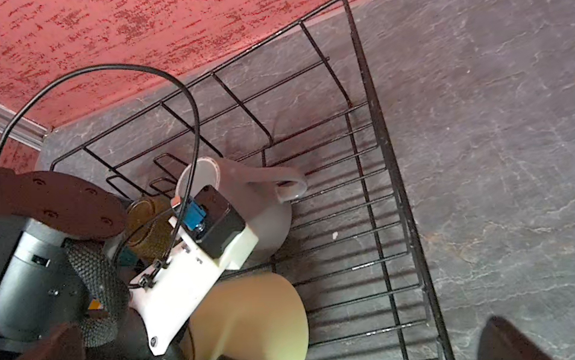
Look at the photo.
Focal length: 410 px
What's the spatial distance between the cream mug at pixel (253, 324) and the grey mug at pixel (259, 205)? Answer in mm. 110 mm
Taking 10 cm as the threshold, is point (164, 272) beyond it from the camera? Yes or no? yes
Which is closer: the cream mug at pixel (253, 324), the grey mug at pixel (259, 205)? the cream mug
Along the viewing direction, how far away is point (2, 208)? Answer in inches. 6.8 in
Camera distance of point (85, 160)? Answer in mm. 726 mm
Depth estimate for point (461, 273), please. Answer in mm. 361 mm
